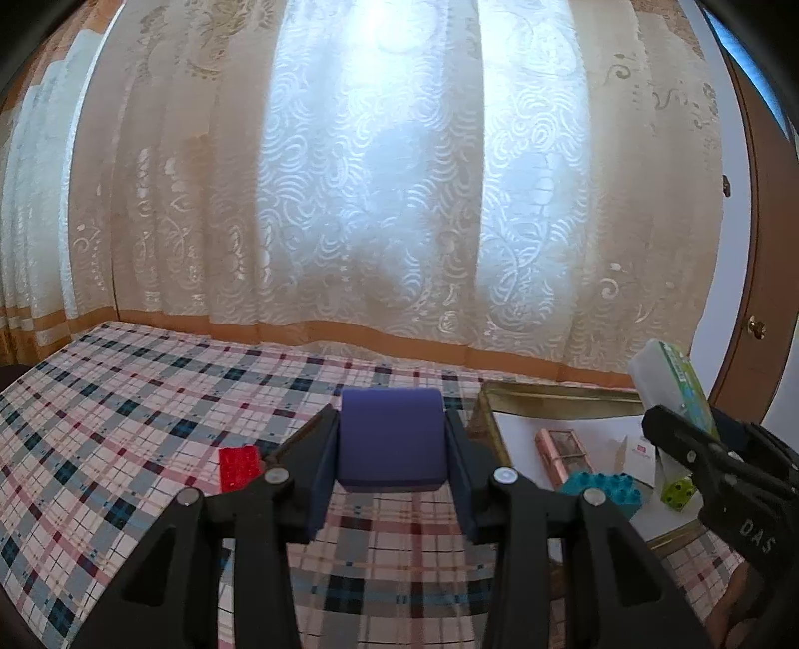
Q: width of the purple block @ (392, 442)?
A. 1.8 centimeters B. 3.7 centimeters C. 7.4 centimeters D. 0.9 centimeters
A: B
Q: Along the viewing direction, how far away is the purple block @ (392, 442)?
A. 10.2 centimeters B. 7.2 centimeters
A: A
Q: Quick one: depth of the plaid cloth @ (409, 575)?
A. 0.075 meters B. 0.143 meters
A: B
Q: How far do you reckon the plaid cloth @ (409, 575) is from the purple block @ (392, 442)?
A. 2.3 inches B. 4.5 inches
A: B
